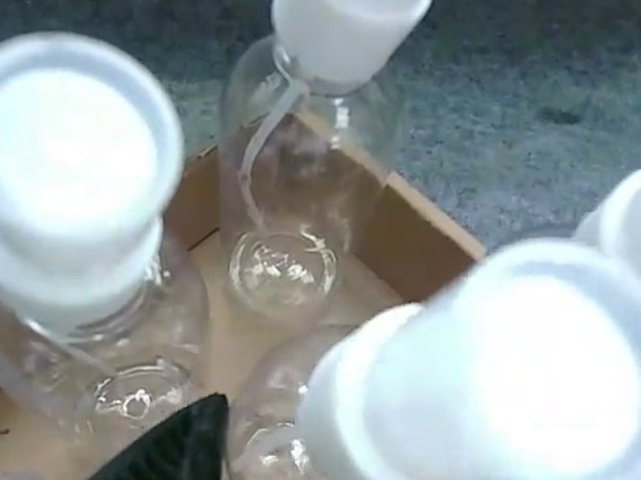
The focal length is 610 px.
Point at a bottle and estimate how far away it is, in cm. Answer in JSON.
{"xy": [310, 115], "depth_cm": 11.8}
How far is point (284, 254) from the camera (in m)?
0.158
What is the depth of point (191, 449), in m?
0.103
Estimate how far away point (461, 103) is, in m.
0.250
